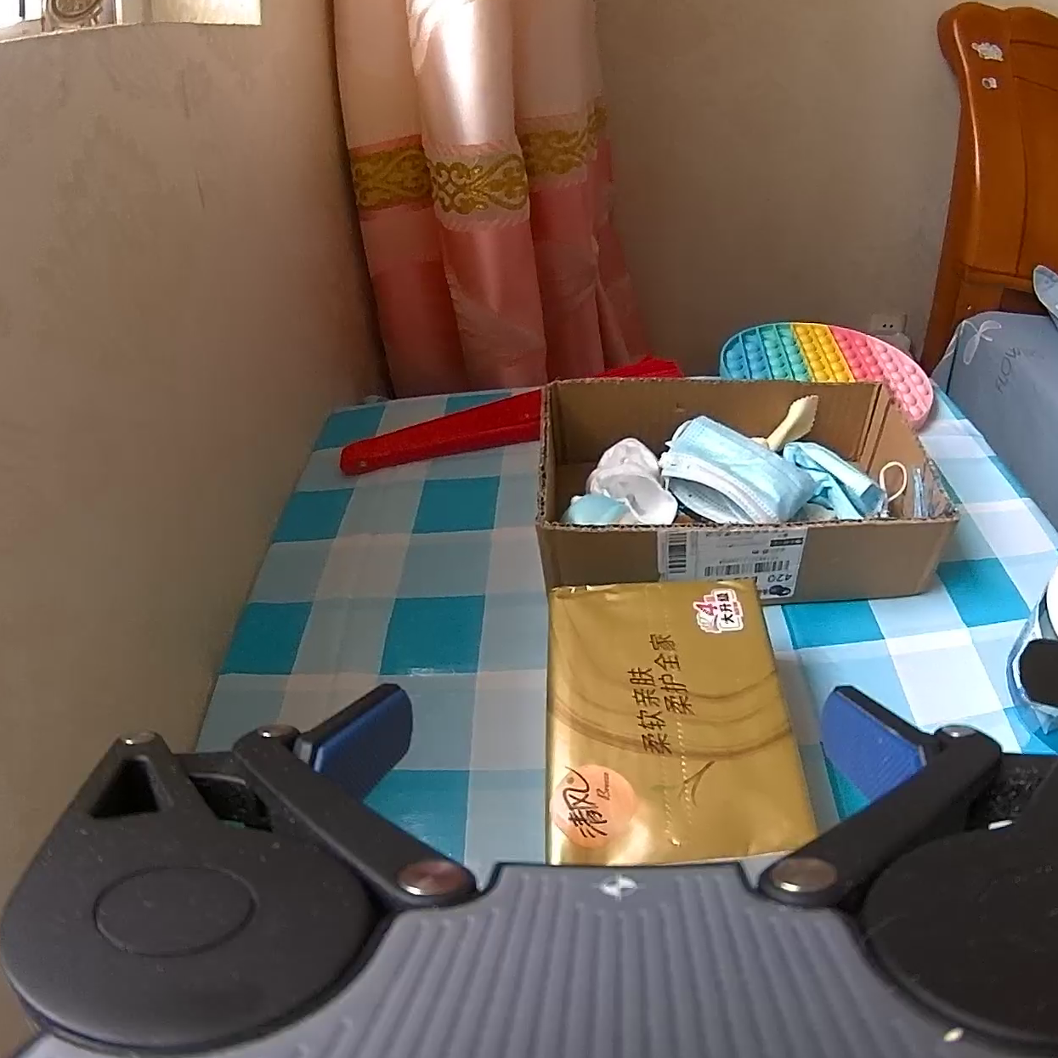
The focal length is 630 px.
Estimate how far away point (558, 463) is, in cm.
43.2
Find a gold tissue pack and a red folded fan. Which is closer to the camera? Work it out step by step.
Gold tissue pack: pixel (675, 726), depth ≈ 23.0 cm
Red folded fan: pixel (447, 438), depth ≈ 46.5 cm
Compare the depths: 23.0 < 46.5
Closer to the camera: gold tissue pack
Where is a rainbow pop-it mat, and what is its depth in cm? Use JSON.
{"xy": [828, 362], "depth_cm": 55.0}
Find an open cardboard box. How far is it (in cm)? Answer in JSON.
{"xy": [828, 556], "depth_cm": 32.3}
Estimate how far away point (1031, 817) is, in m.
0.061
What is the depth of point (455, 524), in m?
0.413
